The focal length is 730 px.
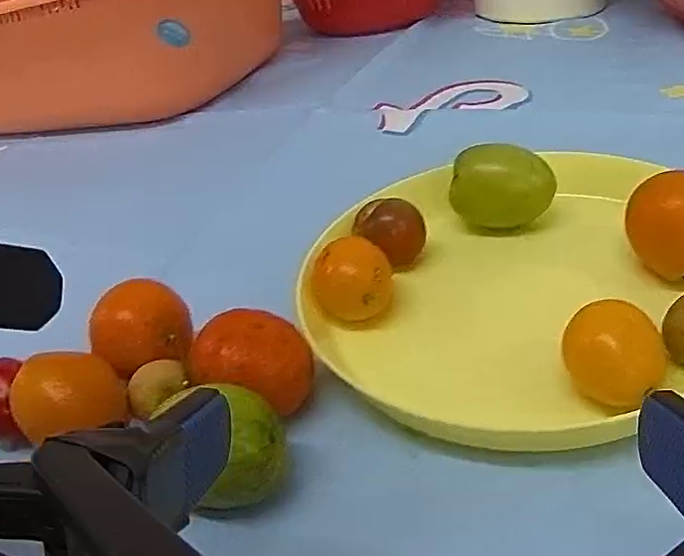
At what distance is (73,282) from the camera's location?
1.163ft

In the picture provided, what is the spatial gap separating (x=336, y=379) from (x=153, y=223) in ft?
0.589

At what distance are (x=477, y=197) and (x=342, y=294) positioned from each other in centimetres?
7.9

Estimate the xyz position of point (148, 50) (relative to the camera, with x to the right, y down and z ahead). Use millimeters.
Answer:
(-140, -157, 495)

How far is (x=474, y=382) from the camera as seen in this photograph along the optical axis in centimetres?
24.5

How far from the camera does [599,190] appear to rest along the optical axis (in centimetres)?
32.7

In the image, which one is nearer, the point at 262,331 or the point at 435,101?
the point at 262,331

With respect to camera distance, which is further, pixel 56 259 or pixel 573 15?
pixel 573 15

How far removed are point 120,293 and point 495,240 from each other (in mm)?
159

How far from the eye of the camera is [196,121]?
1.745 feet

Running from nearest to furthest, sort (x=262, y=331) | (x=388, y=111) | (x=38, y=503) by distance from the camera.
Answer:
(x=38, y=503) < (x=262, y=331) < (x=388, y=111)

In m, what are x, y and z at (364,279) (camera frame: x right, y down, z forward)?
(0.008, 0.001, 0.272)

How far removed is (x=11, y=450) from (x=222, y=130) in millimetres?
298

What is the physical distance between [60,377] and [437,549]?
0.418 ft

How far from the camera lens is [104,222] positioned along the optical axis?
40.7 centimetres

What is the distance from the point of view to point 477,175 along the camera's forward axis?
30.8 centimetres

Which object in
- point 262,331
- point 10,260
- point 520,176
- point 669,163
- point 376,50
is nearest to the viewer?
point 10,260

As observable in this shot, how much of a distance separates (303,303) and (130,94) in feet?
1.043

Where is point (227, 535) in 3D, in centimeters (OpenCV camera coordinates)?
(-3.5, 7.7, 21.1)

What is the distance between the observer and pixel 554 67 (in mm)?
514

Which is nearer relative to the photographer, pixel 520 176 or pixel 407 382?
pixel 407 382

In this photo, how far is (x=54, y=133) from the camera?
1.886 feet

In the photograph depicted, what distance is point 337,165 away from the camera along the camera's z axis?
418mm
